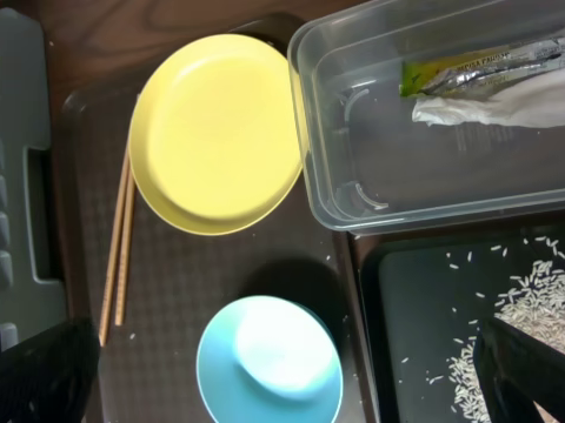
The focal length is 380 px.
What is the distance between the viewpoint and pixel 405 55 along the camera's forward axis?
29.2 cm

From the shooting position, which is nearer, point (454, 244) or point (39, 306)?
point (454, 244)

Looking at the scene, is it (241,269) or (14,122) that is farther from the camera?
(14,122)

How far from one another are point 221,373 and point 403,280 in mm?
171

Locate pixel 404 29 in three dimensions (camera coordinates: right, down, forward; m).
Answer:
(0.082, -0.122, 0.255)

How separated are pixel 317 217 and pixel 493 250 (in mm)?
152

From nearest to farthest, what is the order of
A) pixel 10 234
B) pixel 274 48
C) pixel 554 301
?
pixel 554 301 → pixel 274 48 → pixel 10 234

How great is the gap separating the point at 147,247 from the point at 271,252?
13.4cm

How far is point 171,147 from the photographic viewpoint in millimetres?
381

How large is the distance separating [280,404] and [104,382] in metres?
0.197

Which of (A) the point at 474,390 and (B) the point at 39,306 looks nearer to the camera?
(A) the point at 474,390

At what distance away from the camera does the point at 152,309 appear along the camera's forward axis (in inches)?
15.05

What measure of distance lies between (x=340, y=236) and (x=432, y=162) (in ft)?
0.308

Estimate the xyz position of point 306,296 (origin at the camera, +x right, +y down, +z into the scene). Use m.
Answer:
(0.021, 0.074, 0.330)

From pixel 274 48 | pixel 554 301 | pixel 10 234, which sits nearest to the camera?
pixel 554 301

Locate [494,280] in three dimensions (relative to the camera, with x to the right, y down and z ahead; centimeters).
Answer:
(15.9, 5.1, 28.4)

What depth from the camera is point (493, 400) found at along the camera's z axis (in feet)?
0.288

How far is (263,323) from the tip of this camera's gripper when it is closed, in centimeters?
24.9

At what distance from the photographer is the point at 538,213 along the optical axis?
10.90 inches

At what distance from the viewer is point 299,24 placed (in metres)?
0.342

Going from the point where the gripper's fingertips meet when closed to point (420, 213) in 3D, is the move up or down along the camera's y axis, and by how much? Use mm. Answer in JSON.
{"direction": "up", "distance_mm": 33}

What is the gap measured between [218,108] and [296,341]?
22.7 cm

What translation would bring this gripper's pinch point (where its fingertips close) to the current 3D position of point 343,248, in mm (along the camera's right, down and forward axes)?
(51, -3, 226)

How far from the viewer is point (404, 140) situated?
1.008 ft

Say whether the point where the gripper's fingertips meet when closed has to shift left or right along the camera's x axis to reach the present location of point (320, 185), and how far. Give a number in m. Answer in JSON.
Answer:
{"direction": "right", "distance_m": 0.023}

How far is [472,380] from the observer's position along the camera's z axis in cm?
28.5

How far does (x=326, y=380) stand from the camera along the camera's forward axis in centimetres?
31.6
